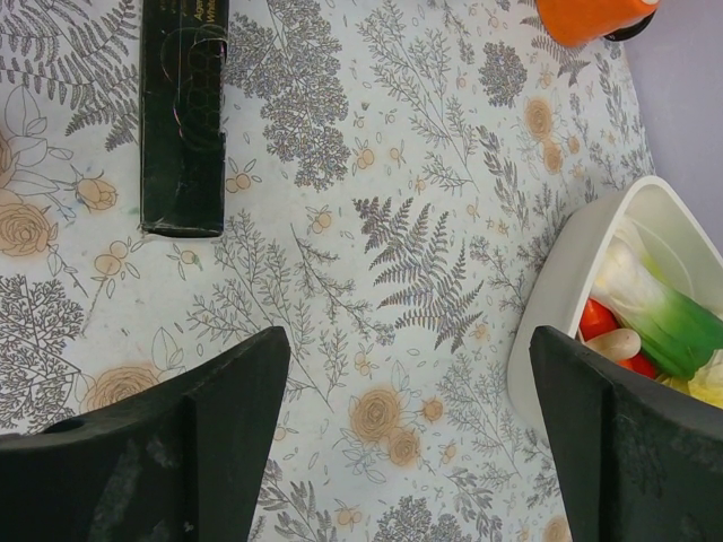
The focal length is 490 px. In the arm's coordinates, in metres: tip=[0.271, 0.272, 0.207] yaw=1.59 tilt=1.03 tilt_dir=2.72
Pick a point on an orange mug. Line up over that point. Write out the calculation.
Orange mug: pixel (581, 28)
Spot straight below the gripper: (233, 310)
Gap right in the image ~ 0.310 m
Gap up in the image ~ 0.256 m
Image right, in the arm's axes = (cos(yaw), sin(yaw)) = (cos(1.59), sin(1.59)) = (-0.019, 1.000)
Image up, in the arm's axes = (-sin(yaw), cos(yaw)) = (-1.000, -0.019)
Move = gap right * image right + gap up * image up = 0.310 * (-0.019, 1.000) + 0.256 * (-1.000, -0.019) = (-0.262, 0.305) m
Target = tip + move = (0.271, 0.272) + (-0.262, 0.305) = (0.009, 0.577) m
Distance to move = sqrt((-0.262)**2 + 0.305**2) = 0.402 m
Lined up before moving (within 0.02 m)? 0.402 >= 0.02, so no
